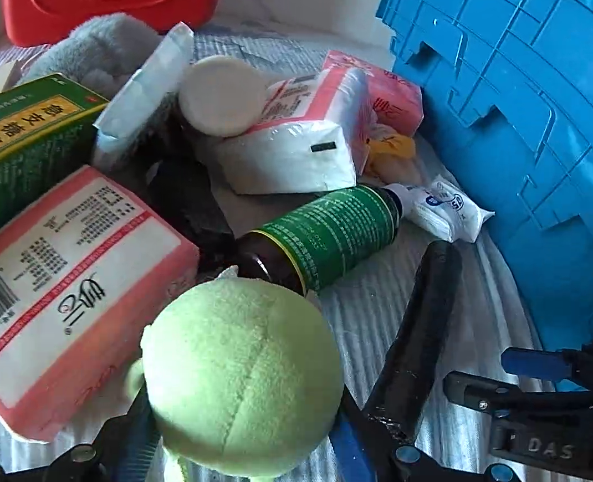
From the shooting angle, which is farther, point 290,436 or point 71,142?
point 71,142

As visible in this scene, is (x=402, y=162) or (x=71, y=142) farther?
(x=402, y=162)

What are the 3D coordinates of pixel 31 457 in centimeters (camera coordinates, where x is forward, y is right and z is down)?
(9.9, -12.3, 9.8)

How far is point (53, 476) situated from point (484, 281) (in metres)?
0.31

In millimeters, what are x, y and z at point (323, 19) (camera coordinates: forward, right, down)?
(568, 71, -439)

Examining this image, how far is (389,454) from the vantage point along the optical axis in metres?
0.07

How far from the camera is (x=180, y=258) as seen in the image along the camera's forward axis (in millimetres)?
144

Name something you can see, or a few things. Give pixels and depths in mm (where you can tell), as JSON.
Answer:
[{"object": "pink tissue pack", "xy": [60, 297], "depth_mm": 111}, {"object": "brown bottle", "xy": [320, 241], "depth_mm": 170}, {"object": "blue crate", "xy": [536, 109]}, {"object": "round green plush toy", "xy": [243, 374], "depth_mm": 81}]

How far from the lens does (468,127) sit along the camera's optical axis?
29.4 centimetres

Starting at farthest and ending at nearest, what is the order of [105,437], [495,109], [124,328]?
[495,109]
[124,328]
[105,437]

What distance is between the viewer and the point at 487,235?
1.024 ft

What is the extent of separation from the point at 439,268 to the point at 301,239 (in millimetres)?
117

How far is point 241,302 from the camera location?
9.3 centimetres

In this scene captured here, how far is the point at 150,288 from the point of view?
0.432 ft

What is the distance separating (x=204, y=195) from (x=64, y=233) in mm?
83

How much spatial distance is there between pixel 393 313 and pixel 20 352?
0.21 meters

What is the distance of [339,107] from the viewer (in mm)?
196

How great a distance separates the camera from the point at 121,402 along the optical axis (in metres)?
0.14
